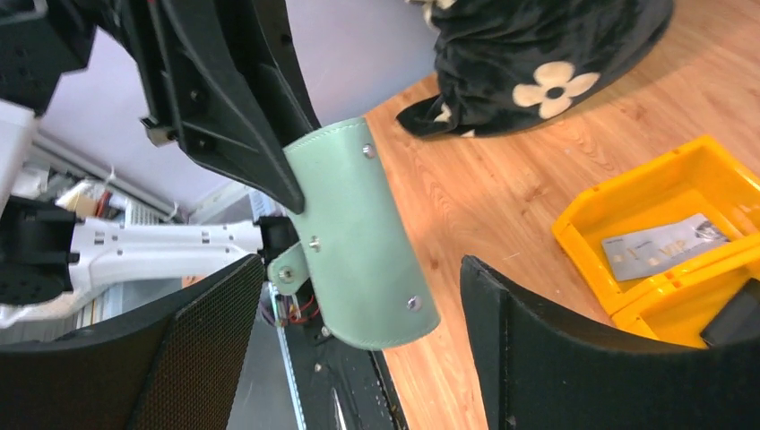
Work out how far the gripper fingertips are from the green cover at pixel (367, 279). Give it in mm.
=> about 26 mm
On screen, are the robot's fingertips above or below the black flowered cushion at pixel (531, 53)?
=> below
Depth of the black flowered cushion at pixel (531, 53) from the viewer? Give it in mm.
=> about 477 mm
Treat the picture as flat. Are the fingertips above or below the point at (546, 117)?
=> below
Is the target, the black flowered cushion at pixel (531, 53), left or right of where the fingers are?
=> right
